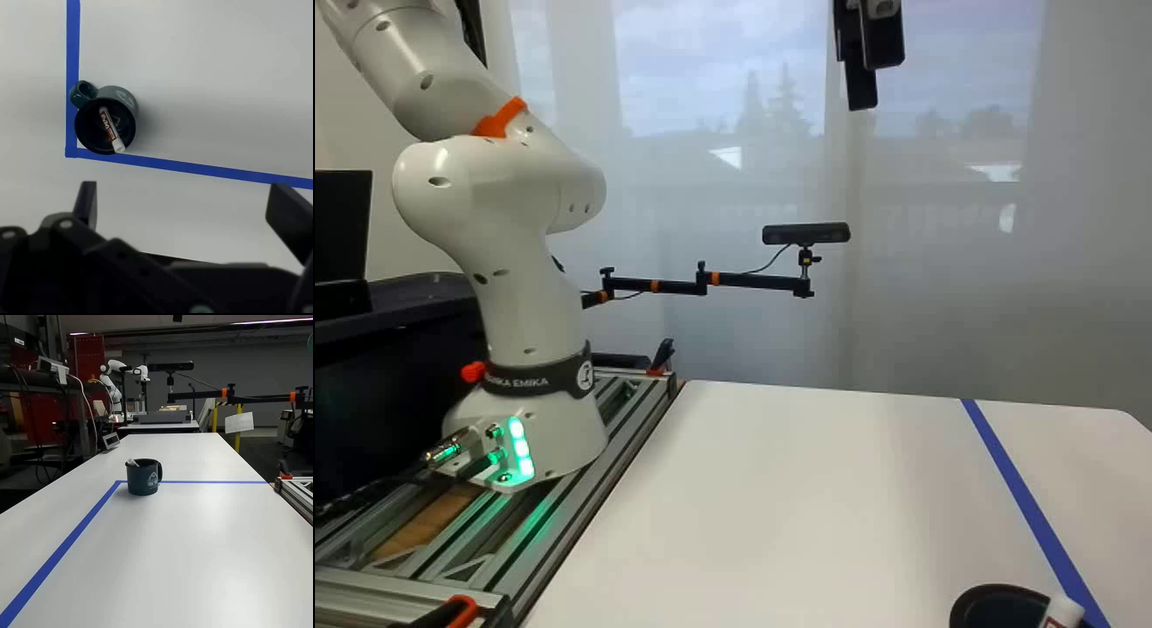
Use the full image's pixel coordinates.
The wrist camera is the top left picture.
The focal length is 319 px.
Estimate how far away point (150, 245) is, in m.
0.757
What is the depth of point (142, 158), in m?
0.653
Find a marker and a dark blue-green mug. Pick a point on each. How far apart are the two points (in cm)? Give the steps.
Marker: pixel (111, 130), depth ≈ 53.8 cm
Dark blue-green mug: pixel (86, 135), depth ≈ 55.5 cm
Offset across the image ≈ 4.3 cm
Depth offset = 55.5 − 53.8 = 1.7 cm
Total distance = √(offset across the image² + depth offset²) = √(4.3² + 1.7²) = 4.6 cm
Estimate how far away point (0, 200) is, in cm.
75.1
